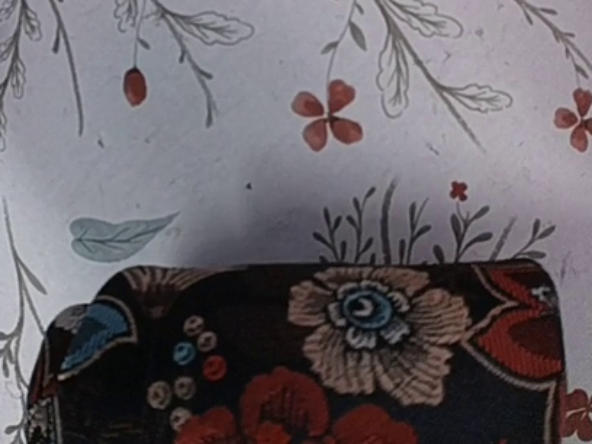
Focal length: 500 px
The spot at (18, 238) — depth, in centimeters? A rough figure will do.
11
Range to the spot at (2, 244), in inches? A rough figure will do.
4
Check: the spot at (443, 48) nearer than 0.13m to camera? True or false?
True.
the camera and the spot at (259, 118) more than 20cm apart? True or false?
False.
